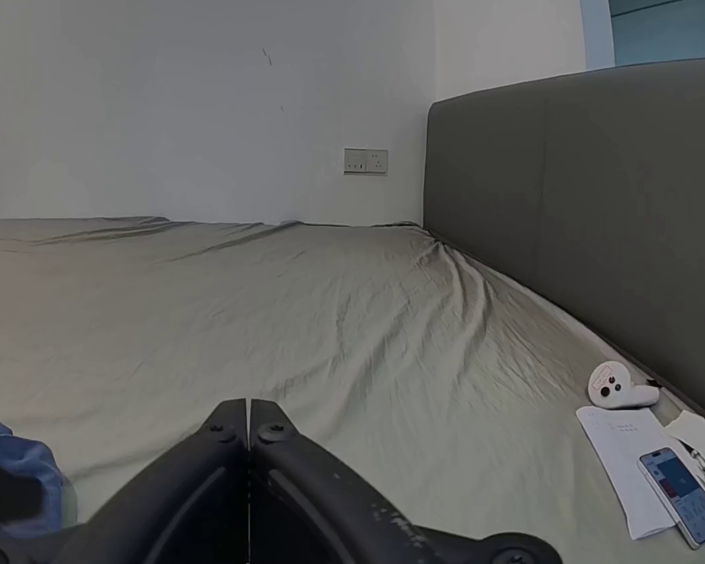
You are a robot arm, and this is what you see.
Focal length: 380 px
(1) Which lies at a shorter distance from the camera: point (x=375, y=100) or point (x=87, y=265)?
Solution: point (x=87, y=265)
(2) Which lies at a shorter distance from the camera: point (x=312, y=125) or point (x=568, y=82)?
Solution: point (x=568, y=82)
(3) Which lies at a shorter distance from the camera: point (x=352, y=249) or point (x=499, y=521)?
Solution: point (x=499, y=521)
(4) Estimate the camera's range to point (x=409, y=78). Measure in cm.
Solution: 140.2 centimetres
(5) Can you estimate how far point (x=312, y=125) is from point (x=352, y=249), in cm?
Solution: 55.3 centimetres
